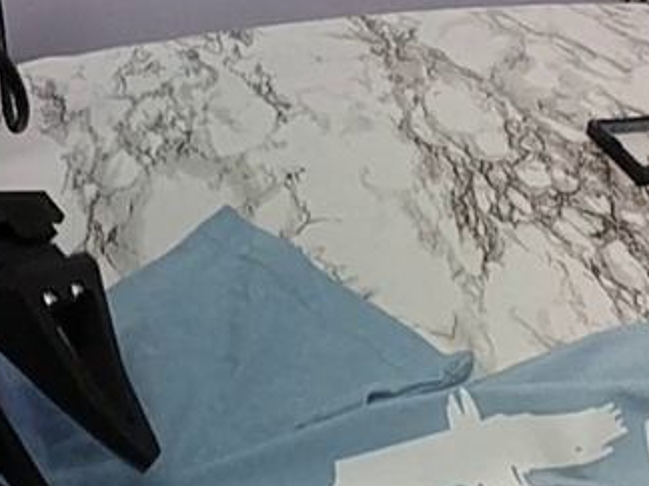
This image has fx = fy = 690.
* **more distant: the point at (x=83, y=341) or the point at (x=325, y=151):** the point at (x=325, y=151)
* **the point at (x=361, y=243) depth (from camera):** 370mm
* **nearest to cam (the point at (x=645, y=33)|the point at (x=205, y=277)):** the point at (x=205, y=277)
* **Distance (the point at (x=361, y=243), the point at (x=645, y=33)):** 467mm
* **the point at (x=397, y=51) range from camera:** 573mm
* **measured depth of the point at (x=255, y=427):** 273mm
